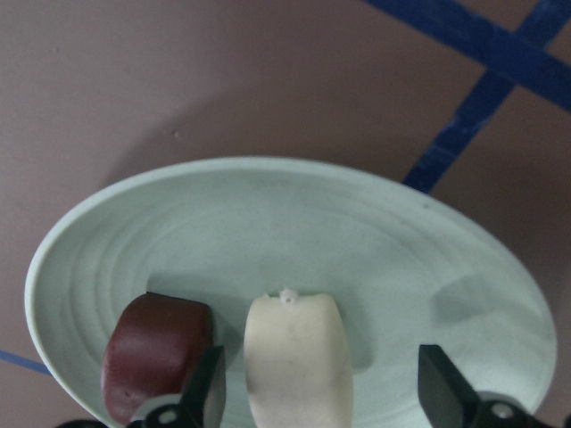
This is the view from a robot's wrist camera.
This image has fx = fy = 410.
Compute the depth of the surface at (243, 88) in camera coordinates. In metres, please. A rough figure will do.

0.12 metres

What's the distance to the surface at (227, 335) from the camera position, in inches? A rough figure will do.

7 inches

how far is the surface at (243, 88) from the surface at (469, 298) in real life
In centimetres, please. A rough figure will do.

11 centimetres

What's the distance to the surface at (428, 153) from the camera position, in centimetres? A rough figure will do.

13 centimetres

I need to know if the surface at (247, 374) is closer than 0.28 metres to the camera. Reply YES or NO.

YES

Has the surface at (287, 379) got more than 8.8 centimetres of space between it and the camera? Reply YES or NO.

YES

